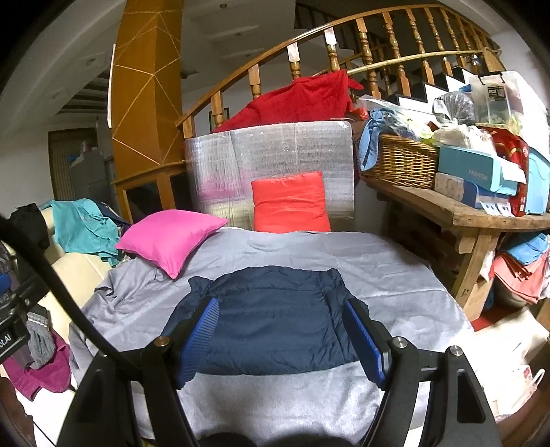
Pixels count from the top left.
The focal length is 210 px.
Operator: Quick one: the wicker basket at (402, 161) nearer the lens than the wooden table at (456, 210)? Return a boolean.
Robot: False
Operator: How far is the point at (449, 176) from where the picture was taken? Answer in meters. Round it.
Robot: 0.57m.
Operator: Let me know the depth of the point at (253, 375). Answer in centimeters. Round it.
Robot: 37cm.
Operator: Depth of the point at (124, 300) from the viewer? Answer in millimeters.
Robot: 634mm.
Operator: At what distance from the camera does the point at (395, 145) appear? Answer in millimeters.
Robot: 693mm.
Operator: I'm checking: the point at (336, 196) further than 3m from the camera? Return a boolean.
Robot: False
